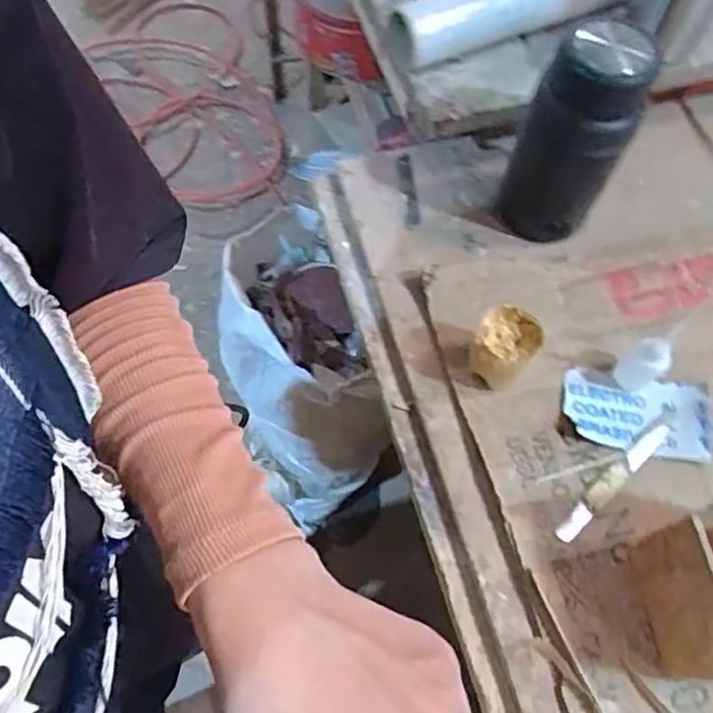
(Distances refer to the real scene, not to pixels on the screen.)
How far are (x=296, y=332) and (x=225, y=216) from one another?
0.813m

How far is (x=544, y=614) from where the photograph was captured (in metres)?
0.491

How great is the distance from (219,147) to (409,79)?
4.134 feet

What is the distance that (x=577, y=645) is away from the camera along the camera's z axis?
0.481 m

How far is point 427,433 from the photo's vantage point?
22.49 inches

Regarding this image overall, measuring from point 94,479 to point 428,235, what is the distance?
51.4 centimetres

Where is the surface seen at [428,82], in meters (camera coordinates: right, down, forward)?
(0.075, -0.287, 0.664)

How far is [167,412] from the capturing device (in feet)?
0.901

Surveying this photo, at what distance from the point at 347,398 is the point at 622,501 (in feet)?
1.288

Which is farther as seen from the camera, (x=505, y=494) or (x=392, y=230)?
(x=392, y=230)

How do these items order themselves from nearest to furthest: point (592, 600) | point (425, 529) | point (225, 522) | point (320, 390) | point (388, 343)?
1. point (225, 522)
2. point (592, 600)
3. point (425, 529)
4. point (388, 343)
5. point (320, 390)

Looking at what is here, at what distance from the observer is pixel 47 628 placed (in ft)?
0.633

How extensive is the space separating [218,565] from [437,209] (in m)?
0.526

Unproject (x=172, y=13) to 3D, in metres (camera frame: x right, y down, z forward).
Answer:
(-0.645, -1.198, 2.229)

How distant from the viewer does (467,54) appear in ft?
2.163

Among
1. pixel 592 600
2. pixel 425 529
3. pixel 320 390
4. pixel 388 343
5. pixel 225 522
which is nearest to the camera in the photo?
pixel 225 522

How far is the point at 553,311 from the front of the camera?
2.013 feet

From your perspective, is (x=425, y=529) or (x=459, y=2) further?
(x=459, y=2)

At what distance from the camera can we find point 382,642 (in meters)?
0.228

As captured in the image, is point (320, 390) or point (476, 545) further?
point (320, 390)

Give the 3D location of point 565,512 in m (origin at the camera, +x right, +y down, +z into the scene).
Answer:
(0.176, 0.131, 0.528)

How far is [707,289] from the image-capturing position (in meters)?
0.631

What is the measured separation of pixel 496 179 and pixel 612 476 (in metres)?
0.330
